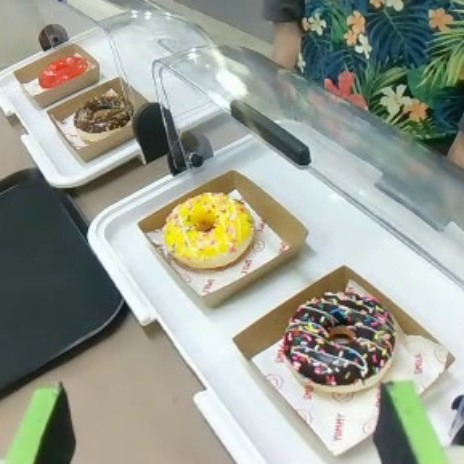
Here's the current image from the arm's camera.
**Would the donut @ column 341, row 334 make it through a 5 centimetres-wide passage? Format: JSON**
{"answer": false}

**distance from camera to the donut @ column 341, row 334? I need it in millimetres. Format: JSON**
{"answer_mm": 436}

